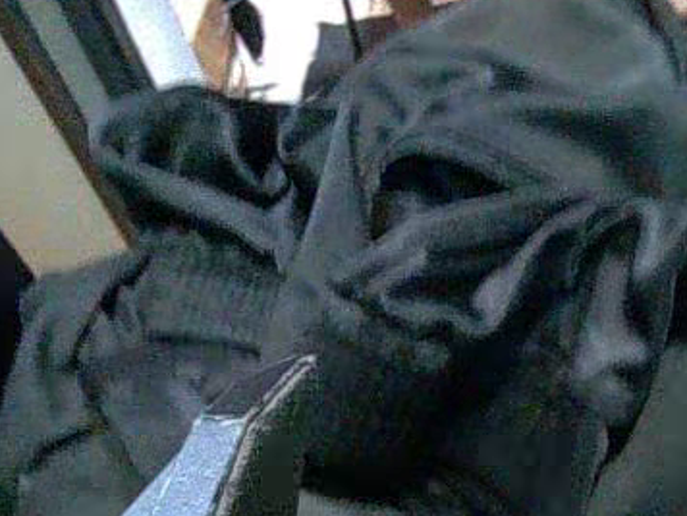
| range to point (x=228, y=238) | 282 mm |
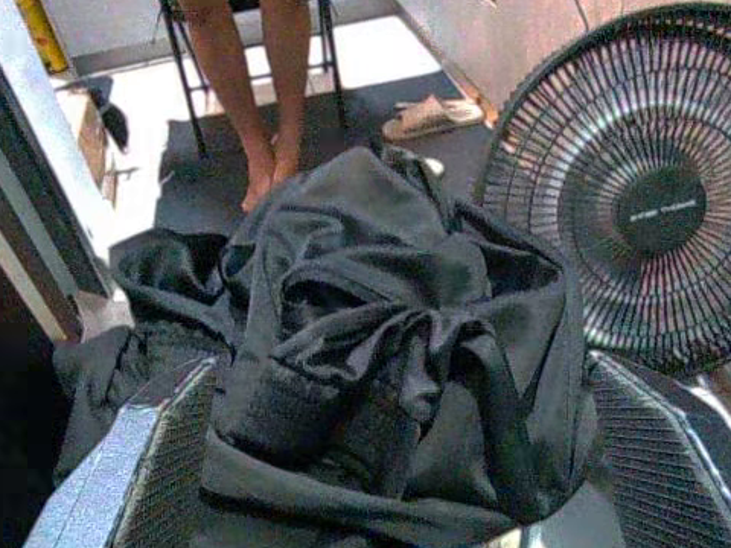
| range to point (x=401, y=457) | 303 mm |
